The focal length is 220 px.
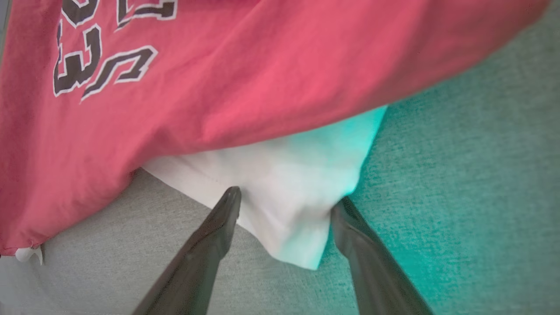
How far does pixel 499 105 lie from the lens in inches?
2.59

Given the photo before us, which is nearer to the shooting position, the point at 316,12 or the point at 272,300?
the point at 316,12

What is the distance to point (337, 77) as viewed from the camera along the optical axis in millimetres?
61

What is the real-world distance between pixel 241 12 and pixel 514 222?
0.13 metres

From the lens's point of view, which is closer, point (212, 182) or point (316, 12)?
point (316, 12)

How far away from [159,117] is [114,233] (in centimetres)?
12.2

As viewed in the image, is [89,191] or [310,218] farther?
[89,191]

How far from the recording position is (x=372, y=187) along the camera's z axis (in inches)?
3.33

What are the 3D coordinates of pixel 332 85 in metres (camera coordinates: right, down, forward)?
(0.015, -0.026, 0.061)

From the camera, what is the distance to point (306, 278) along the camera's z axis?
102mm

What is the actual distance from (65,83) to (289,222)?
21.2 cm

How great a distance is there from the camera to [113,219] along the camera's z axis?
0.506 ft

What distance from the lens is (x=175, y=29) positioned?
108 millimetres

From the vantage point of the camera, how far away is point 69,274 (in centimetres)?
20.0

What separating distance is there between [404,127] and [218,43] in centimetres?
8.6

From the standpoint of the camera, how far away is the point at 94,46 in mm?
148

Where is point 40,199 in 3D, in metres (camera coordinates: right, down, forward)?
(-0.198, 0.020, 0.168)

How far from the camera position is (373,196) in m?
0.09

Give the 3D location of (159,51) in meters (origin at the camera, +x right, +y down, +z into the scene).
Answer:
(-0.062, -0.063, 0.109)

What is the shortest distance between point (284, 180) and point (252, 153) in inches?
0.78

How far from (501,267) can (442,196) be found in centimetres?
3.1
